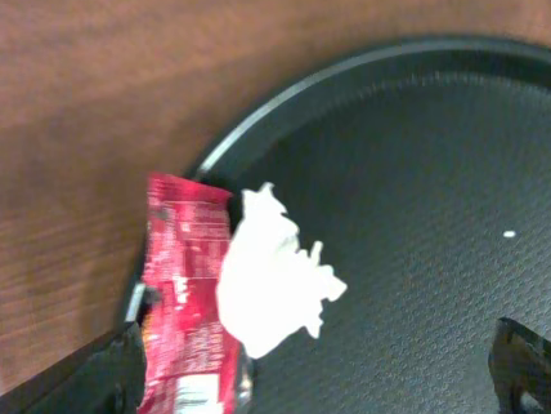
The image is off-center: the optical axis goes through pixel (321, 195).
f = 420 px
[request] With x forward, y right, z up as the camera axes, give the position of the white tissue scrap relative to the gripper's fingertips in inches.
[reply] (3.4, -0.8, -0.2)
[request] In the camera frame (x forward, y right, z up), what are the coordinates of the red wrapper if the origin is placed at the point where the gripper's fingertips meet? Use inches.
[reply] (3.6, -2.2, -1.4)
